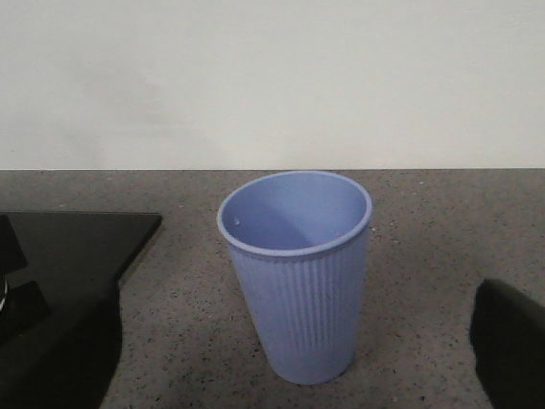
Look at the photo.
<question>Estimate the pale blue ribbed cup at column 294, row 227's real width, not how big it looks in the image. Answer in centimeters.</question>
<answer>6.9 cm.</answer>
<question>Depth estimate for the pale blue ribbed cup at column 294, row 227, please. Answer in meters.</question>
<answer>0.298 m.</answer>
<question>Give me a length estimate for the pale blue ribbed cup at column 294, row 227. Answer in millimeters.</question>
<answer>121 mm.</answer>
